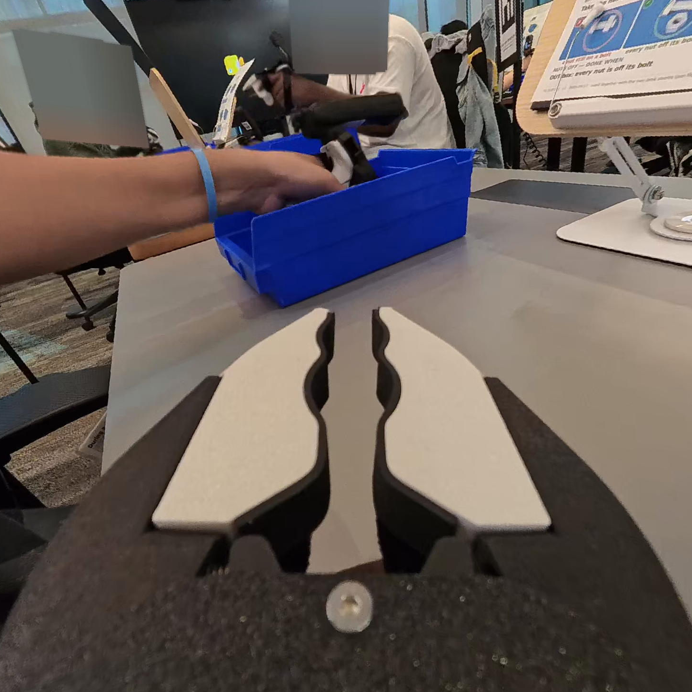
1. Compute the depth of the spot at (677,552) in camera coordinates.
15.3 cm.
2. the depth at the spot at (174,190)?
35.0 cm.
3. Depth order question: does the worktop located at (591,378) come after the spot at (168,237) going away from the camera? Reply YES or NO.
NO.
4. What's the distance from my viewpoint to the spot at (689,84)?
27.4 cm.
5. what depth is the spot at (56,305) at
302.3 cm.
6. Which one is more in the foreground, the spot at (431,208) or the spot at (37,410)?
The spot at (37,410).
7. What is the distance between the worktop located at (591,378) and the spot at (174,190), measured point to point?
36.9 cm.
